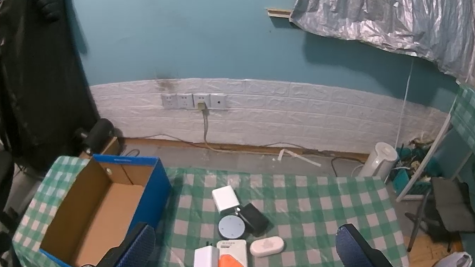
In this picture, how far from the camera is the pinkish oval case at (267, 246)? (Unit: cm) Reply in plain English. The depth of the pinkish oval case at (267, 246) is 42.8 cm.
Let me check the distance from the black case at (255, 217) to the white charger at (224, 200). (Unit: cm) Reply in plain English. The distance of the black case at (255, 217) from the white charger at (224, 200) is about 8.6 cm.
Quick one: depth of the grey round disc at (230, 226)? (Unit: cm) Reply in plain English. The grey round disc at (230, 226) sits 45.6 cm from the camera.
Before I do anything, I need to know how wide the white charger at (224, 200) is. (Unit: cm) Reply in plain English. The white charger at (224, 200) measures 5.3 cm across.
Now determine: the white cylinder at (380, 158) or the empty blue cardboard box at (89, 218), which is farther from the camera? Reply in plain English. Comparing how far the white cylinder at (380, 158) and the empty blue cardboard box at (89, 218) are from the camera, the farther is the white cylinder.
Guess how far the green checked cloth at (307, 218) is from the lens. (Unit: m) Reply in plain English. The depth of the green checked cloth at (307, 218) is 0.502 m.
